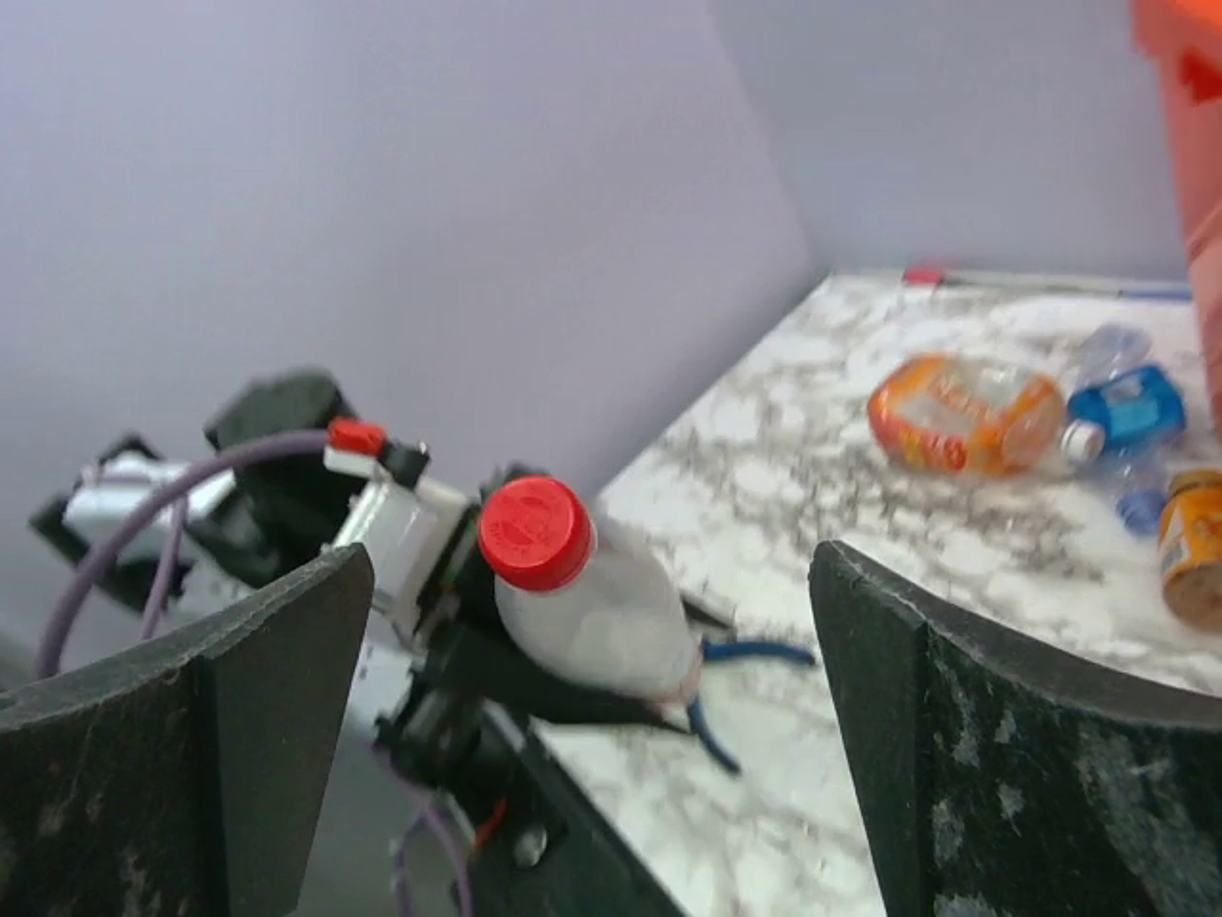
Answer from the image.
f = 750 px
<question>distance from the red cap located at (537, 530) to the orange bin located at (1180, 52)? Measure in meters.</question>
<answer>approx. 0.365 m</answer>
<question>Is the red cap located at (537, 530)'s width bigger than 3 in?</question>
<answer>no</answer>
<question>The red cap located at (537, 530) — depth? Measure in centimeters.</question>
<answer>approx. 21.1 cm</answer>
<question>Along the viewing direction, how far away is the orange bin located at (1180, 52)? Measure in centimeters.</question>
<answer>approx. 33.4 cm</answer>
